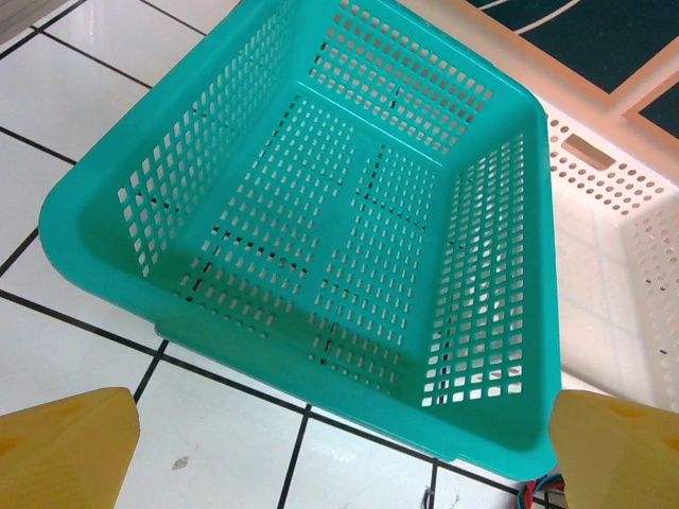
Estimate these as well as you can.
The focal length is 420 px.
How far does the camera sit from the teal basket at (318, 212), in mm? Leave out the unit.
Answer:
352
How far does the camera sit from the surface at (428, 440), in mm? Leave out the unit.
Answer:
183
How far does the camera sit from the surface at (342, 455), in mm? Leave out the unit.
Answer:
267
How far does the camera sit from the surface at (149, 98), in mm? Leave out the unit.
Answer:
208
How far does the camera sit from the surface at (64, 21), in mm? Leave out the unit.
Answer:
344
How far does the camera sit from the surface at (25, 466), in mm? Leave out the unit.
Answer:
63
